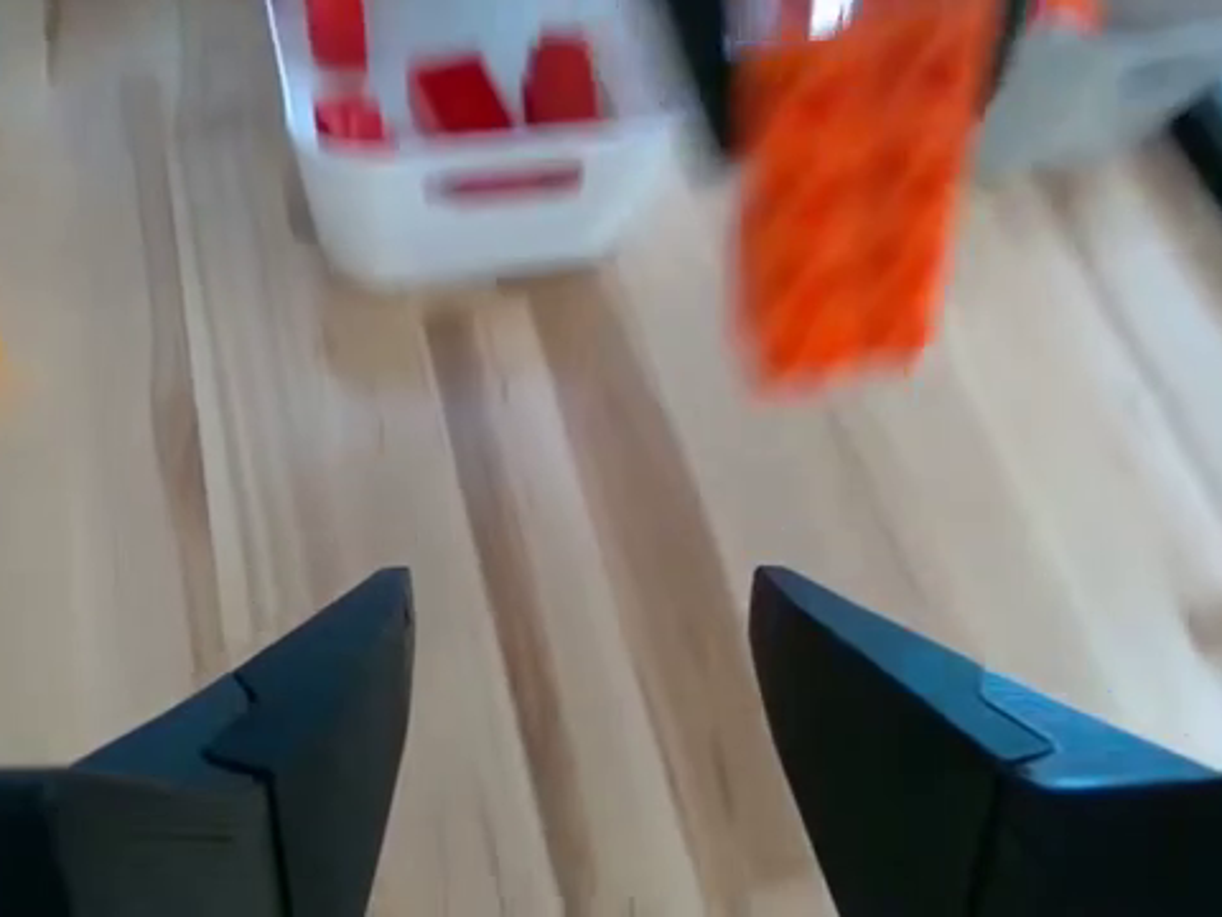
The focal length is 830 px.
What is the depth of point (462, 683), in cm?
27.6
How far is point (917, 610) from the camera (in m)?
0.31
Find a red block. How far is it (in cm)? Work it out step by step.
Pixel: (459, 105)
Edges: (410, 101), (496, 90)
Size in pixels = sqrt((496 - 410)^2 + (101 - 90)^2) = 87 px
Actual size: about 3.6 cm
Depth = focal length * actual size / size in pixels = 830 * 3.6 / 87 = 34.3 cm
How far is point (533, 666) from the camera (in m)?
0.28
